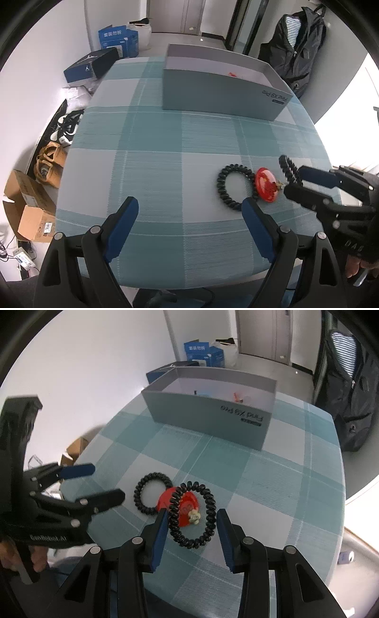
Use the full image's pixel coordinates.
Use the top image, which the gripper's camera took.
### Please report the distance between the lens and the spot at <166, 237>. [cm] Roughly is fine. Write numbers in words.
twelve centimetres

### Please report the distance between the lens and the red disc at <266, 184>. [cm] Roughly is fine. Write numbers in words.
fourteen centimetres

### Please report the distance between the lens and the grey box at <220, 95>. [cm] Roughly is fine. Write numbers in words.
sixteen centimetres

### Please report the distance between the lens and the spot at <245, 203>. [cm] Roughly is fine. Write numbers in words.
ten centimetres

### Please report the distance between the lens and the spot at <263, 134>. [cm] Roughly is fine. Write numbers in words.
nineteen centimetres

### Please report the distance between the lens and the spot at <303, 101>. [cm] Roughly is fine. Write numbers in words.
forty centimetres

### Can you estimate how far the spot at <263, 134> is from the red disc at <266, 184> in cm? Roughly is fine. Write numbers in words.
eight centimetres

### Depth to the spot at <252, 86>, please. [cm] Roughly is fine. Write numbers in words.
fifteen centimetres

